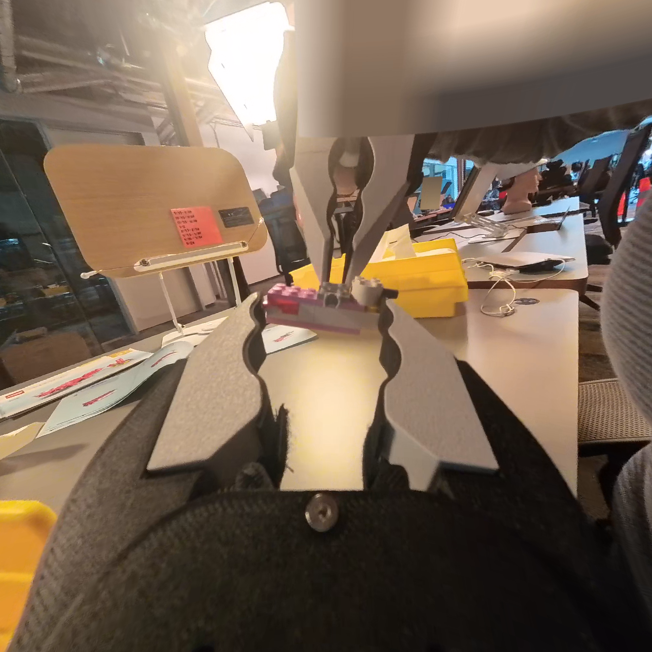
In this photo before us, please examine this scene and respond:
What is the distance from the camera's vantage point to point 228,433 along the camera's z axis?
6.8 centimetres

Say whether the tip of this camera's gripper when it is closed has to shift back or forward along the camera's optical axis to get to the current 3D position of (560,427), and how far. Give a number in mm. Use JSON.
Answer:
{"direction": "forward", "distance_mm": 48}

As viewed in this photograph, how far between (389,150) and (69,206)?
557mm

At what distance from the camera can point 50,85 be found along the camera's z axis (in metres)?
2.572

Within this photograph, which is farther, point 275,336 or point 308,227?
point 275,336

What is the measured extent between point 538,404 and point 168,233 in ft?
2.013

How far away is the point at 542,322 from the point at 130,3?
3.640 m

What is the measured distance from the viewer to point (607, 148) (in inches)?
132.91

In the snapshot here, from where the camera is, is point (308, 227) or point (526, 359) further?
point (526, 359)

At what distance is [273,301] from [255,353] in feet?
0.129

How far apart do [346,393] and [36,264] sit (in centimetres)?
451.1

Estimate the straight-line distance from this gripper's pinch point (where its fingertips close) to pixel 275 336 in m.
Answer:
0.358

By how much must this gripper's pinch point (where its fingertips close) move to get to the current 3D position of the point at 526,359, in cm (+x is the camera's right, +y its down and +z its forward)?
(21.3, 5.1, 13.9)

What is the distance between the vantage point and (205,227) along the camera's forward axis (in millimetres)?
565

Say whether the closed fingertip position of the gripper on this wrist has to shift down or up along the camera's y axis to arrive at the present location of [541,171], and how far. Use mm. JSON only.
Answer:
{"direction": "up", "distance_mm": 1672}

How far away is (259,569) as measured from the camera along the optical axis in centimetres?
4.3

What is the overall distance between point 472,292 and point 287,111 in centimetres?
50.1

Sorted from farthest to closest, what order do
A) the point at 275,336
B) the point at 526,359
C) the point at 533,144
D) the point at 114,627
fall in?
1. the point at 275,336
2. the point at 526,359
3. the point at 533,144
4. the point at 114,627

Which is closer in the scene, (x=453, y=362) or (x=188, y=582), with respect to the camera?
(x=188, y=582)

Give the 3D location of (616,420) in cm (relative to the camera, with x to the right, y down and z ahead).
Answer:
(29.6, 9.7, 27.8)

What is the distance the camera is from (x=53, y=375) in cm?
51.3

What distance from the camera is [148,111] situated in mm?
3486

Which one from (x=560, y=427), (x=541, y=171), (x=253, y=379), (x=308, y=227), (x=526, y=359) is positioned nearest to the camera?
(x=253, y=379)

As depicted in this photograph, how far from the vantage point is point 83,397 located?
1.296ft

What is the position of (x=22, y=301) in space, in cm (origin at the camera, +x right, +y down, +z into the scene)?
(-344.3, -27.5, 310.1)

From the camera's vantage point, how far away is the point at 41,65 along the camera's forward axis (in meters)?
2.539

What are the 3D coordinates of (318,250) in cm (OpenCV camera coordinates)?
(-0.4, -4.0, 14.5)
